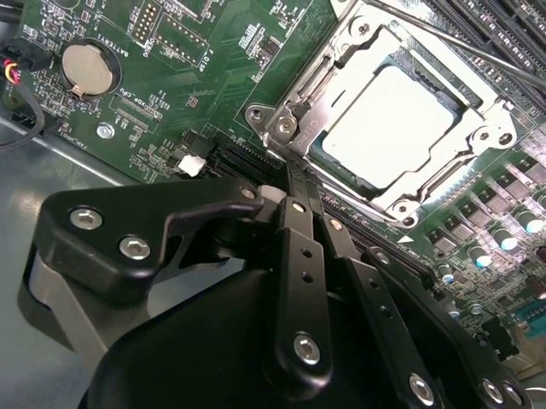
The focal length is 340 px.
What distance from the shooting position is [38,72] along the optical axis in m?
0.141

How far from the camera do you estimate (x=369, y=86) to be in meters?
0.130

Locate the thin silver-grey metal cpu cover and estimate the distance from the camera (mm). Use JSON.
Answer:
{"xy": [363, 38], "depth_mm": 123}

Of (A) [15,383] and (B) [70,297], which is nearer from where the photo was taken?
(B) [70,297]

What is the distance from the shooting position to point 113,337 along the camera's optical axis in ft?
0.205

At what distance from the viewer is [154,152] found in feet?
0.522

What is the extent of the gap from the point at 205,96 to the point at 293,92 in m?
0.038

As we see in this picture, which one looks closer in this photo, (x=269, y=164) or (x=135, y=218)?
(x=135, y=218)

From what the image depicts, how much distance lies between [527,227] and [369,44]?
0.117 meters

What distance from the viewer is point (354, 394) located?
0.217 ft

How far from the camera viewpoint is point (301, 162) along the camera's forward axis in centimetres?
15.3

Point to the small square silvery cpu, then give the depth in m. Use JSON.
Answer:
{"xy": [388, 128], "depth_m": 0.139}

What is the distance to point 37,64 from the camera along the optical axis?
0.429 feet

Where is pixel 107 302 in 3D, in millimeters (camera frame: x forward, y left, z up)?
(68, 33, -20)

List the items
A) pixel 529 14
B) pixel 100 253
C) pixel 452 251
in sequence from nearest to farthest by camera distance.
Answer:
pixel 100 253 < pixel 529 14 < pixel 452 251

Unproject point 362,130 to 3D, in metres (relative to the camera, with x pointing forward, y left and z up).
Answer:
(0.140, -0.038, 0.030)

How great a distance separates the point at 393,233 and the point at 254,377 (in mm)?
135

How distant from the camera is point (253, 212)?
0.109m

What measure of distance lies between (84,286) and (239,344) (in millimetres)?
33
